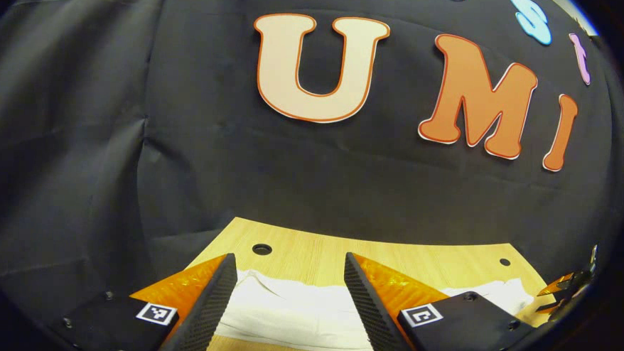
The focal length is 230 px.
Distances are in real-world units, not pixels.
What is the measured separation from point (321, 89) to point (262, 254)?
0.524m

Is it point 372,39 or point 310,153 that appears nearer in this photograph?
point 372,39

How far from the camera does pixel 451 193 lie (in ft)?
1.913

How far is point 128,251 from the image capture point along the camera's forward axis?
1.699 feet

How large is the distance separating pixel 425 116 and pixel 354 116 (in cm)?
18.2

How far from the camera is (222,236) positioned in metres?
0.642

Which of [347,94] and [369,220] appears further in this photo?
[369,220]

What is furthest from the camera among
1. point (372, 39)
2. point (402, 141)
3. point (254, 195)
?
point (254, 195)

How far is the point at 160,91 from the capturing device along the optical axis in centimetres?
48.1

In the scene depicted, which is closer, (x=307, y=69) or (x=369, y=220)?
(x=307, y=69)

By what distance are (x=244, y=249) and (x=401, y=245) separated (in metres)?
0.511

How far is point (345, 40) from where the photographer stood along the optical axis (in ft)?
1.438

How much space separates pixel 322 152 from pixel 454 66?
42.9 centimetres

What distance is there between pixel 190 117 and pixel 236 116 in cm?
13.6

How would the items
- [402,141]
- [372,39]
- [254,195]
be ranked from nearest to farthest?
[372,39] < [402,141] < [254,195]

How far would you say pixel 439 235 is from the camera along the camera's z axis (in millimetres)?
664

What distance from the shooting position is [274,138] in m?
0.594

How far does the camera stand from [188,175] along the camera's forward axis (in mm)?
620

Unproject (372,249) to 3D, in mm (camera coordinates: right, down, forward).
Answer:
(197, 271, 687)

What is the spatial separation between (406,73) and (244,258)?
2.205ft

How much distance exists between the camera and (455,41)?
36.5cm

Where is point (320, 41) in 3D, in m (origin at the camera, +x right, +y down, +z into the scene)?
(0.029, -0.361, 0.457)

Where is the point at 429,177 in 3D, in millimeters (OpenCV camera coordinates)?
(328, 11, 575)
